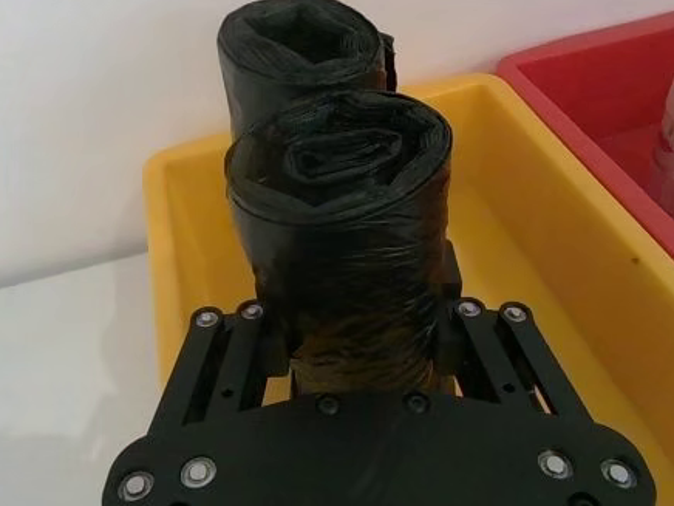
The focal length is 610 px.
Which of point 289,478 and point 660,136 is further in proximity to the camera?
point 660,136

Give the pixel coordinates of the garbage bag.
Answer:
(336, 226)

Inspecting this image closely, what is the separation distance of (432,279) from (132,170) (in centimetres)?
21.2

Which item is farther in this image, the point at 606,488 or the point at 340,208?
the point at 340,208

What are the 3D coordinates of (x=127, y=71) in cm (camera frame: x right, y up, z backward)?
(-9.3, 8.0, -26.5)

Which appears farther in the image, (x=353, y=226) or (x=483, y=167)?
(x=483, y=167)

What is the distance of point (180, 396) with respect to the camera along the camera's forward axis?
13.2cm

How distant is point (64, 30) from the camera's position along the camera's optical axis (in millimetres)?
243

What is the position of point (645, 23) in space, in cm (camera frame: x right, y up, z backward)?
(17.0, 12.6, -32.5)

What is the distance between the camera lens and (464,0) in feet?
0.938

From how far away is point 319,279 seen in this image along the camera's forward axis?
0.458ft

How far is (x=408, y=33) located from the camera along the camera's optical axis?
11.31 inches

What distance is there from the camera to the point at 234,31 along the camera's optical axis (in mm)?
162

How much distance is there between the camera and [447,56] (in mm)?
302

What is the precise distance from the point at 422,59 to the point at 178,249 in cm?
15.2

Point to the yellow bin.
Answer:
(178, 226)

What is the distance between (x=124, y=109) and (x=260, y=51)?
14.1 cm

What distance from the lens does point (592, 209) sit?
23.5 cm

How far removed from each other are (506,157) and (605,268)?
0.264ft
